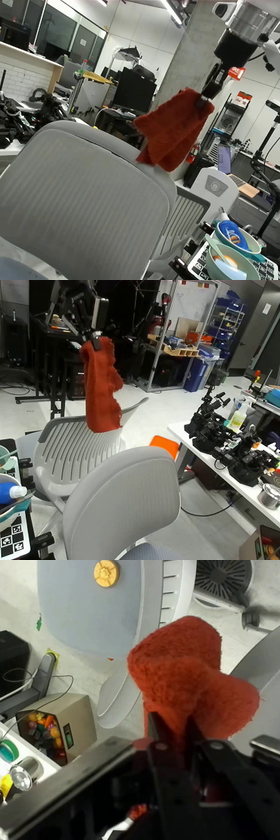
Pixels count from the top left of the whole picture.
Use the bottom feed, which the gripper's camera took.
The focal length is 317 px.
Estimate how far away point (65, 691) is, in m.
1.771
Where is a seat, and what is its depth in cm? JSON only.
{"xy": [83, 615], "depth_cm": 100.2}
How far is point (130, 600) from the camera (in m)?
0.920
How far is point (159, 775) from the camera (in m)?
0.099
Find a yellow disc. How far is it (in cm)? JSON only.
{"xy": [106, 573], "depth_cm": 89.9}
